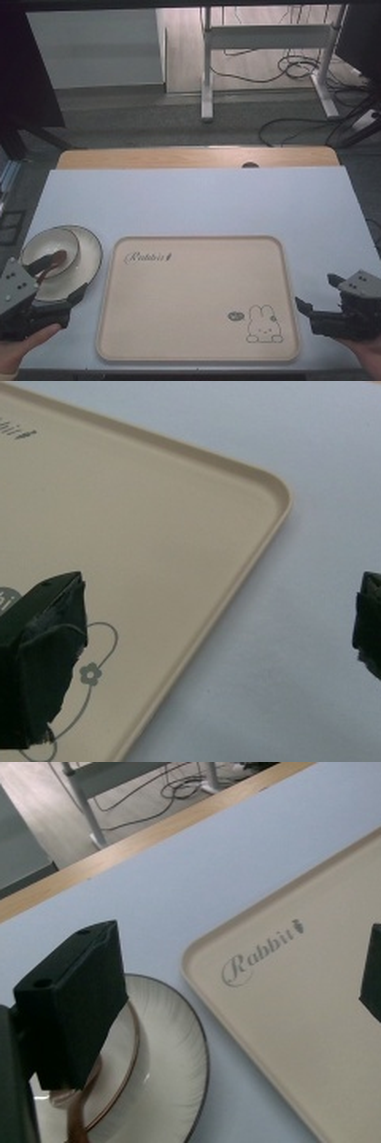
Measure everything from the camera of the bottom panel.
**Tell me the distance between the camera and the spot at pixel (x=83, y=883). In cm, please. Round it. Say it as you would aloud.**
Forty-nine centimetres.

**What's the camera's distance to the plate at (x=162, y=1055) in cm? Round it. Say it as you would aloud.**
Twenty-eight centimetres.

**how far away is the spot at pixel (x=299, y=1112) from the camera in this shot
In cm, please. Round it. Say it as you would aloud.**
Twenty-two centimetres.

**How much extra depth does the spot at pixel (x=256, y=887) have over the spot at pixel (x=192, y=1118) in cm? Round it. Say it as you would aloud.**
Seventeen centimetres.

**camera to the spot at pixel (x=167, y=788) longer than camera to the spot at pixel (x=289, y=1057)?**
Yes.

